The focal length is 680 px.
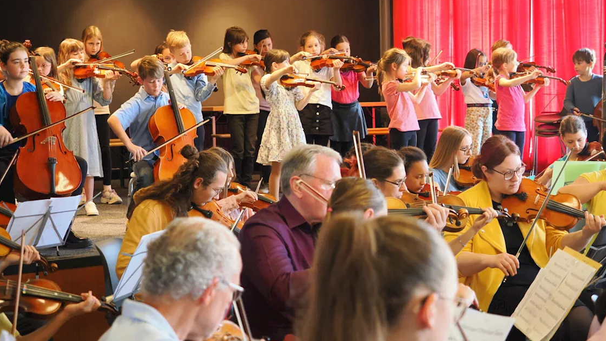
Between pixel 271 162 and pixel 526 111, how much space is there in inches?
143

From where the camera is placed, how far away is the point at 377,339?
3.46 feet

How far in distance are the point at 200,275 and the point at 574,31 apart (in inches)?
262

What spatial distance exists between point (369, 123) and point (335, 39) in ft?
7.41

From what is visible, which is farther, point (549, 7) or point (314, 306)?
point (549, 7)

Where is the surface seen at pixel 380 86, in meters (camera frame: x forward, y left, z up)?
(5.76, -0.65, 0.71)

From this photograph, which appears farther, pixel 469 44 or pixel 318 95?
pixel 469 44

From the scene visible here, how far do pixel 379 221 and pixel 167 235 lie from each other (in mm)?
558

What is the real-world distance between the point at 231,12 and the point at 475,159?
6.36 m

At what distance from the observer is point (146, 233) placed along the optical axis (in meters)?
2.73

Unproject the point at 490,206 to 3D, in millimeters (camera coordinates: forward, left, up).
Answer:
(2795, -771, -150)

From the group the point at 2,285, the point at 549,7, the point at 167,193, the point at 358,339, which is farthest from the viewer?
the point at 549,7

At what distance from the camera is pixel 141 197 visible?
2874 millimetres

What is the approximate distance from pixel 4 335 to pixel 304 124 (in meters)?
4.49

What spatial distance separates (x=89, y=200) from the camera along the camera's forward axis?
489cm

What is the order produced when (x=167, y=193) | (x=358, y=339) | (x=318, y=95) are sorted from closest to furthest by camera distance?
(x=358, y=339), (x=167, y=193), (x=318, y=95)

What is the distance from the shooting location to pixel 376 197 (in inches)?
76.1

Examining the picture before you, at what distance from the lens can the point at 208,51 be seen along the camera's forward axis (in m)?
8.68

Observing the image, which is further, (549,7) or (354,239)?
(549,7)

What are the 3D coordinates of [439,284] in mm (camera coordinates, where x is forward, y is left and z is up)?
(1089, -218, -182)

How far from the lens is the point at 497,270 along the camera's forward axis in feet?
8.57

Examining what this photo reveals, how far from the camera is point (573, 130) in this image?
4.47 metres

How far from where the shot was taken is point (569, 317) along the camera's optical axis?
8.10 ft
